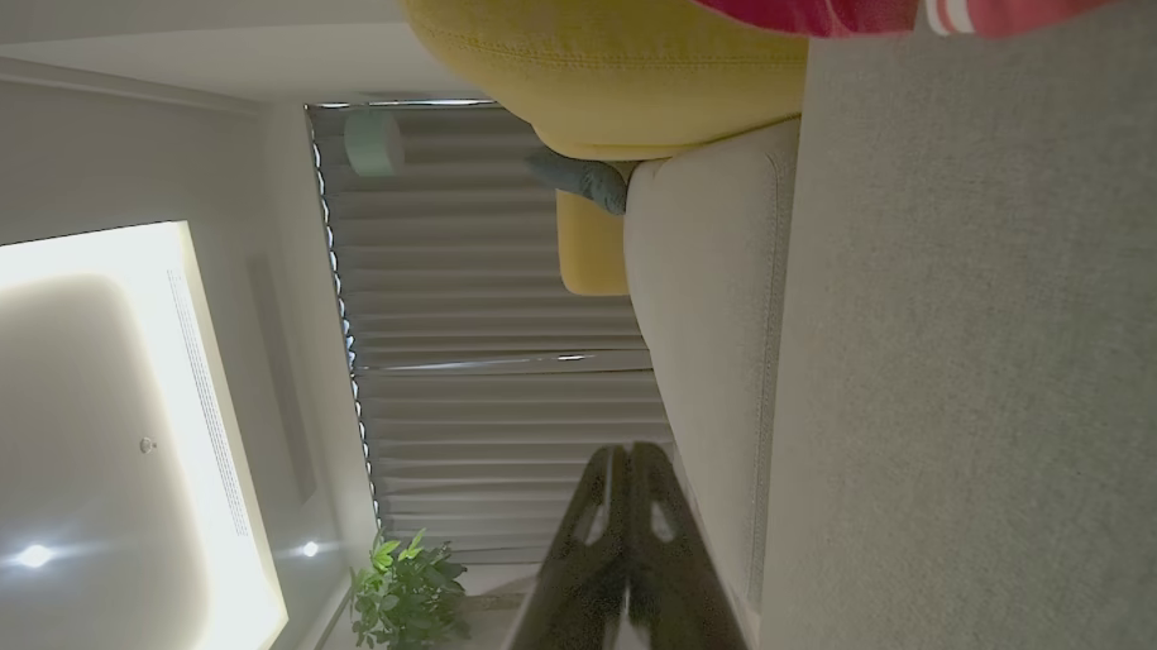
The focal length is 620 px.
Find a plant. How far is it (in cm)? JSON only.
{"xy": [411, 593], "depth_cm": 348.5}
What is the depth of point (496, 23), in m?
0.467
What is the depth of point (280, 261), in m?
3.516
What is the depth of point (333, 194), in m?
3.484
